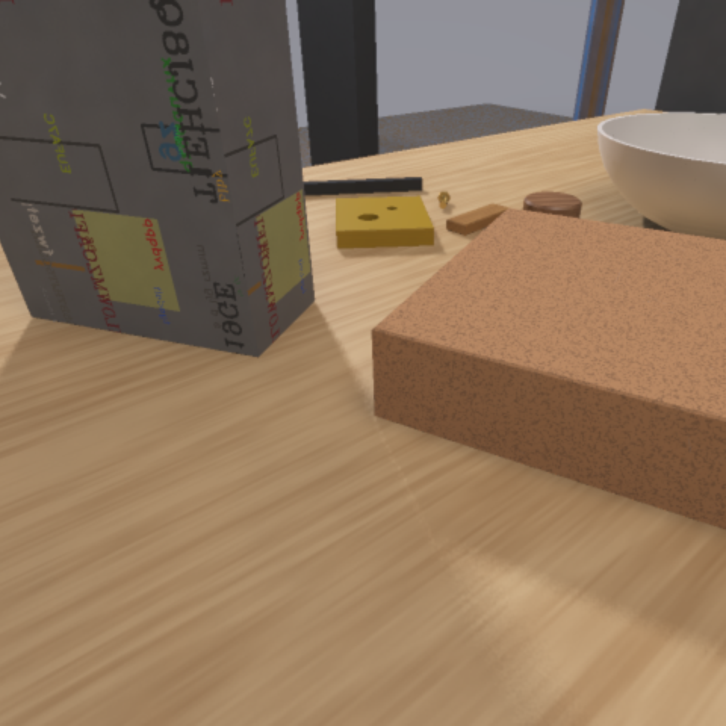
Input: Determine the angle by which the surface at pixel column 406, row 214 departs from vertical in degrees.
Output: 90°
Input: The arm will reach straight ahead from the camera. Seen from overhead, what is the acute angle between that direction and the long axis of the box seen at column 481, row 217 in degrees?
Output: 49°
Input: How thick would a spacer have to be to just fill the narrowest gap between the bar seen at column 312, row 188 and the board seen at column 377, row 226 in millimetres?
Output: 52mm
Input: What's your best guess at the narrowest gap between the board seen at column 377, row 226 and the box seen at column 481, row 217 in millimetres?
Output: 13mm
